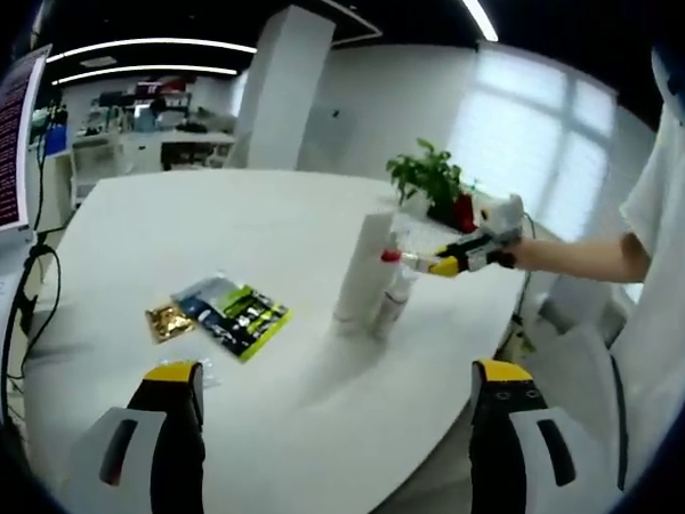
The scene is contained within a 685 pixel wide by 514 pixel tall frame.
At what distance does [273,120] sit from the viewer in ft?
8.262

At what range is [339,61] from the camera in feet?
9.555

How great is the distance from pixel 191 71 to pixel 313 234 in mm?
5641

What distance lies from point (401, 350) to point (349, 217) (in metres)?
0.543

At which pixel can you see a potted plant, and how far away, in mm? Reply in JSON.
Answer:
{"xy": [430, 182], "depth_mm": 974}

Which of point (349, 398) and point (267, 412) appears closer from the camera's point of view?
point (267, 412)

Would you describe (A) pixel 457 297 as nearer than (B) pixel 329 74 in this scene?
Yes

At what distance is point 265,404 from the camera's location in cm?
22.3

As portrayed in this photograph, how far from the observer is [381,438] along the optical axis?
0.218 m

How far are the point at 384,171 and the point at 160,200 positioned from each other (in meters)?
2.674

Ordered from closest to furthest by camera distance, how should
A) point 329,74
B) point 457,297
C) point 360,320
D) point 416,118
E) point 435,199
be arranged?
point 360,320, point 457,297, point 435,199, point 416,118, point 329,74

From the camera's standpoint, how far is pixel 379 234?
28.7cm

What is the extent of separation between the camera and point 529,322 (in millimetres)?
1321

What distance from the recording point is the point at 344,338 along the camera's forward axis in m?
0.347

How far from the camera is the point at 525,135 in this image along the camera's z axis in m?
1.634

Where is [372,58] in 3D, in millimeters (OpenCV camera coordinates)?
(440, -2776, 2548)

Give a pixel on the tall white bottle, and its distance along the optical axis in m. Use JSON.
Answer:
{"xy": [362, 273], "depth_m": 0.298}

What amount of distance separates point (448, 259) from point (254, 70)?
3329 millimetres

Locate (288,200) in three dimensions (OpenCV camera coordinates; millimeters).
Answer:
(-187, -195, 810)

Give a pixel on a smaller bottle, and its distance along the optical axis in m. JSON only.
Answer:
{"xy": [391, 304], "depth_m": 0.322}

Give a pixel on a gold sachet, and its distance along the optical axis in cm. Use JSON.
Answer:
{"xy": [166, 320], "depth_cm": 26.4}
